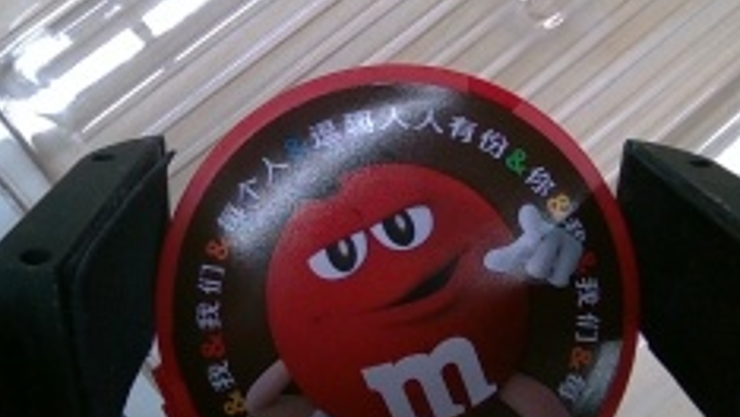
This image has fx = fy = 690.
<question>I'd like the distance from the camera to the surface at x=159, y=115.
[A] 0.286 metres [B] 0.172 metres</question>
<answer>B</answer>
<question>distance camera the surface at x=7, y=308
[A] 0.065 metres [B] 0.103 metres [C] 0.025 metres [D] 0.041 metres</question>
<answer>A</answer>
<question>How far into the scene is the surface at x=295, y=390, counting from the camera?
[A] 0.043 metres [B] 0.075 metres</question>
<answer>B</answer>
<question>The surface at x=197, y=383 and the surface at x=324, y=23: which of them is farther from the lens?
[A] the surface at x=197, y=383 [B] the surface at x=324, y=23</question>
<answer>B</answer>
